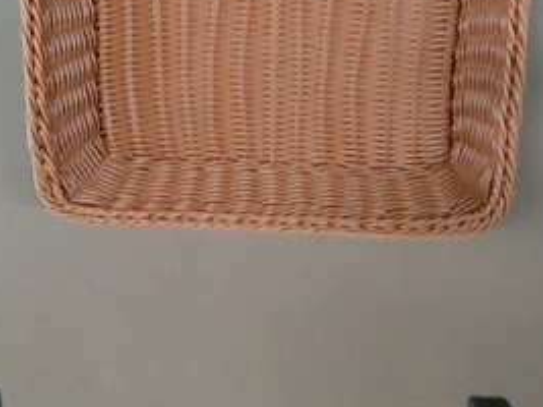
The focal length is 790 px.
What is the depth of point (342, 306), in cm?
64.8
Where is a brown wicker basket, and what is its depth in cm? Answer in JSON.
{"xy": [281, 51], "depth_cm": 59.7}
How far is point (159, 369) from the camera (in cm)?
66.8
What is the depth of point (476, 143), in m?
0.57
